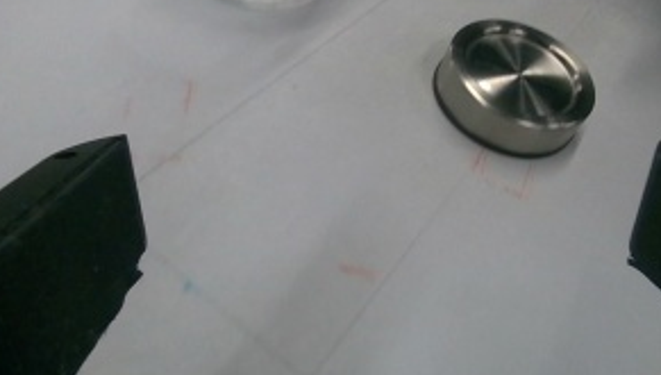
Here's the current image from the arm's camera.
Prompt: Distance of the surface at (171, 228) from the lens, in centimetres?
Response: 17.4

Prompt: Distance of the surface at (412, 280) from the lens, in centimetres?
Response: 17.5

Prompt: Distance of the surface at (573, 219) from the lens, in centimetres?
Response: 20.3

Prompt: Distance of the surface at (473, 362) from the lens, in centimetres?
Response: 16.1

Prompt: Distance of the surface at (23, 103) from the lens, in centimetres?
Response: 19.5

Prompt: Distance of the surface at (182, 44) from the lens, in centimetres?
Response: 22.7

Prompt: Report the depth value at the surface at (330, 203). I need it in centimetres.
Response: 18.9

